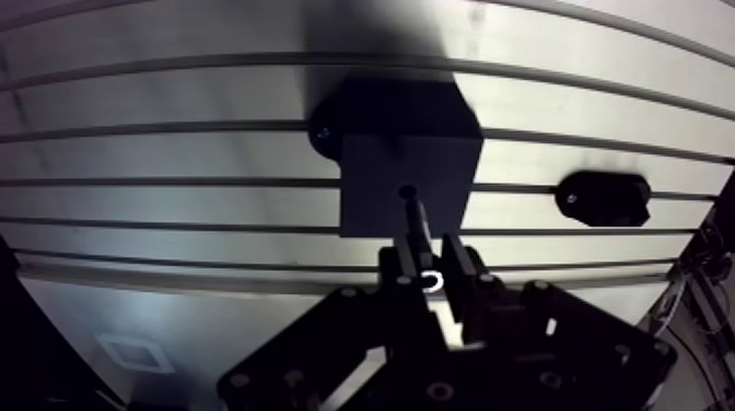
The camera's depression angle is 48°.
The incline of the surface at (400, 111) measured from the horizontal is 90°.
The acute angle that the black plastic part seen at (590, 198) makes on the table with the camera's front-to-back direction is 88°.
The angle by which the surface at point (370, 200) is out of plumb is 89°.
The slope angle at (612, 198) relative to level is 56°.
